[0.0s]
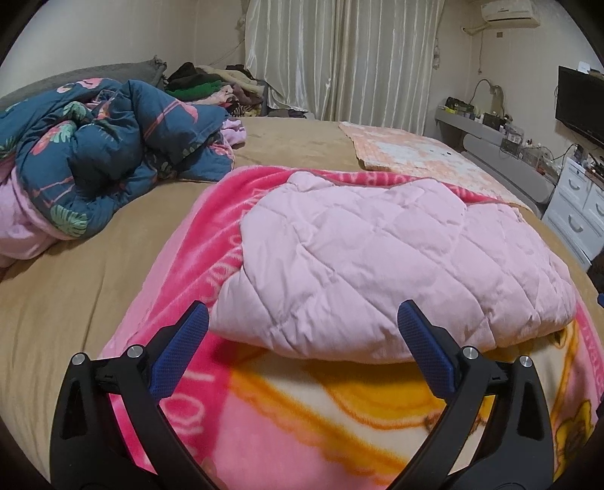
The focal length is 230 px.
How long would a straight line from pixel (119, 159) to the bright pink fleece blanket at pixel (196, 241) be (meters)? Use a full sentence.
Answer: A string stretched from pixel (119, 159) to the bright pink fleece blanket at pixel (196, 241) would measure 0.357 m.
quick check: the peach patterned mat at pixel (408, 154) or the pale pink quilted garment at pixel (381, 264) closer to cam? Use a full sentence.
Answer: Depth-wise, of the peach patterned mat at pixel (408, 154) and the pale pink quilted garment at pixel (381, 264), the nearer is the pale pink quilted garment.
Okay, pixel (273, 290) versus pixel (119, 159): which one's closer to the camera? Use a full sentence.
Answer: Between pixel (119, 159) and pixel (273, 290), the nearer to the camera turns out to be pixel (273, 290).
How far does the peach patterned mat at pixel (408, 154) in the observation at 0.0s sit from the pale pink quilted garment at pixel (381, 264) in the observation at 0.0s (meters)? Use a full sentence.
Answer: Measured point to point, the pale pink quilted garment at pixel (381, 264) in the observation at 0.0s and the peach patterned mat at pixel (408, 154) in the observation at 0.0s are 0.892 m apart.
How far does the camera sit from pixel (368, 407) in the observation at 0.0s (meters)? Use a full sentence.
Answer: Looking through the camera, pixel (368, 407) in the observation at 0.0s is about 0.176 m away.
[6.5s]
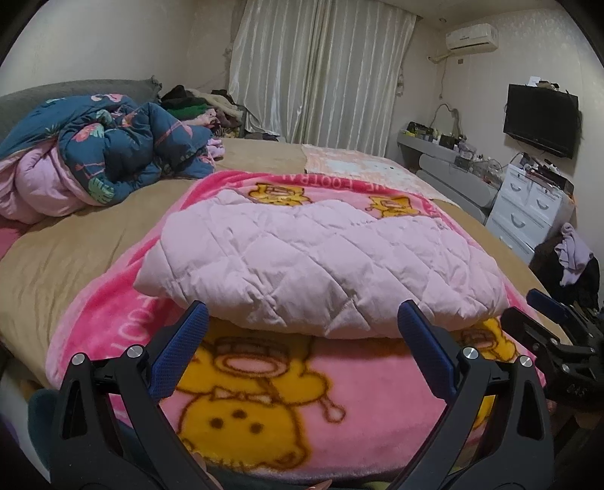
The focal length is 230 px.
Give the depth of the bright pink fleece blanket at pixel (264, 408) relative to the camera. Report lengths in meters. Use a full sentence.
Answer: The depth of the bright pink fleece blanket at pixel (264, 408) is 0.205 m.
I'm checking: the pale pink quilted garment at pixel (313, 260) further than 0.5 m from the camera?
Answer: nope
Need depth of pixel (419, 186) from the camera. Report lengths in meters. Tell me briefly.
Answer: Pixel (419, 186) has a depth from the camera of 1.142 m.
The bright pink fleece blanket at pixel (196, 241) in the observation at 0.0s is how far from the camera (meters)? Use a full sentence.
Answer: The estimated depth of the bright pink fleece blanket at pixel (196, 241) in the observation at 0.0s from the camera is 0.368 m.
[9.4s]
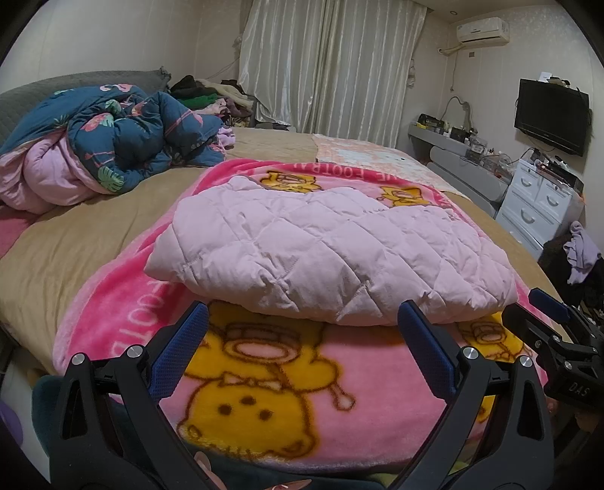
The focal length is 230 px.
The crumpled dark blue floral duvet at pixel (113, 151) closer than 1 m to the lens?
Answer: yep
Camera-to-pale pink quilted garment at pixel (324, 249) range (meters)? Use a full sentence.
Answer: In camera coordinates, the pale pink quilted garment at pixel (324, 249) has a depth of 0.268 m.
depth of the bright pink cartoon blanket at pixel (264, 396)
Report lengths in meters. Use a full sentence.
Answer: In this image, the depth of the bright pink cartoon blanket at pixel (264, 396) is roughly 0.209 m.
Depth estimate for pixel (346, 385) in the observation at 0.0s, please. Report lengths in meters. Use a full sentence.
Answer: Relative to the camera, pixel (346, 385) in the observation at 0.0s sits at a depth of 0.197 m.
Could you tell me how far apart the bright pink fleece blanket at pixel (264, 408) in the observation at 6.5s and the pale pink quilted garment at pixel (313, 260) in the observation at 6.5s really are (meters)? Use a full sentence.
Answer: As the crow flies, the bright pink fleece blanket at pixel (264, 408) in the observation at 6.5s to the pale pink quilted garment at pixel (313, 260) in the observation at 6.5s is 0.183 m.
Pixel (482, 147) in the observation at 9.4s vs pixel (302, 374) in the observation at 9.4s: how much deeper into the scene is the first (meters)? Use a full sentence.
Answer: Behind pixel (302, 374) in the observation at 9.4s, at a greater camera distance, sits pixel (482, 147) in the observation at 9.4s, by 1.422 m.
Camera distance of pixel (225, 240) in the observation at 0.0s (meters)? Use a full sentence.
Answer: Pixel (225, 240) in the observation at 0.0s lies at roughly 0.363 m from the camera.
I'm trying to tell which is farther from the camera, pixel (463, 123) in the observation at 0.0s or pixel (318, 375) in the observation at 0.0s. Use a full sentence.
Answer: Of the two, pixel (463, 123) in the observation at 0.0s and pixel (318, 375) in the observation at 0.0s, the farther is pixel (463, 123) in the observation at 0.0s.
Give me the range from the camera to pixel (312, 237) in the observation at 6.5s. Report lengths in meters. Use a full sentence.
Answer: Pixel (312, 237) in the observation at 6.5s has a depth from the camera of 0.314 m.
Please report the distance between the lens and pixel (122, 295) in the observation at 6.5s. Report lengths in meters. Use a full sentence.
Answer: The distance from the camera to pixel (122, 295) in the observation at 6.5s comes out to 0.290 m.
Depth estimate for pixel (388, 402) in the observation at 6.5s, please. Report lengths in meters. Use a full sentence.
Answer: From where the picture was taken, pixel (388, 402) in the observation at 6.5s is about 0.217 m away.
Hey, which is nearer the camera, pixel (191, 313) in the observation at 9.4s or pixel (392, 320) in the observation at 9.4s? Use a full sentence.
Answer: From the camera's viewpoint, the closer of pixel (191, 313) in the observation at 9.4s and pixel (392, 320) in the observation at 9.4s is pixel (191, 313) in the observation at 9.4s.
